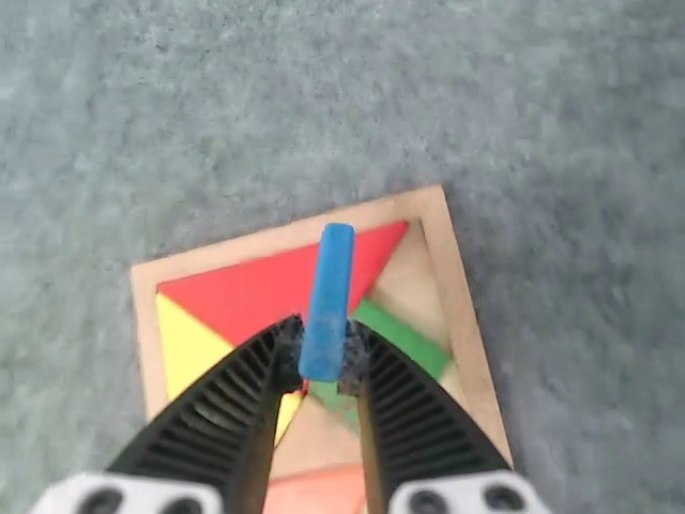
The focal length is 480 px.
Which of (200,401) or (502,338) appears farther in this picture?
(502,338)

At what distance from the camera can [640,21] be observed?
16.6 cm

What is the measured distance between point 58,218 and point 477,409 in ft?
0.64

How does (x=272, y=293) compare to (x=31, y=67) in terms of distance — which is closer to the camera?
(x=272, y=293)

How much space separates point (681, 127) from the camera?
15.9 cm

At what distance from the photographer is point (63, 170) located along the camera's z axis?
22.3 cm

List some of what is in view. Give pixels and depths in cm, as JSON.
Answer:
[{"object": "tray", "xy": [460, 289], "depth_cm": 17.0}]

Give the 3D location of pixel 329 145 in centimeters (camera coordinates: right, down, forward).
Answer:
(-0.3, -4.2, 19.1)

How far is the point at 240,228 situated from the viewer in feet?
0.65

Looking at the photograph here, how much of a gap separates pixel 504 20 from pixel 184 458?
0.576ft

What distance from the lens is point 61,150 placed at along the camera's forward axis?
225 mm

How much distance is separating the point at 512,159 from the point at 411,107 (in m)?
0.04

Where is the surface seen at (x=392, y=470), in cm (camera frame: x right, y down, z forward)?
(0.9, 3.7, 8.3)

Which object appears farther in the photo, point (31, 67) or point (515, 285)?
point (31, 67)

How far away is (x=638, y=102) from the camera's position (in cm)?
16.3

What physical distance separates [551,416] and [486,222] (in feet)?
0.22

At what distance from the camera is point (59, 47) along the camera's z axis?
0.763 feet

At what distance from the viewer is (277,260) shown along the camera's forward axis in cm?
18.5
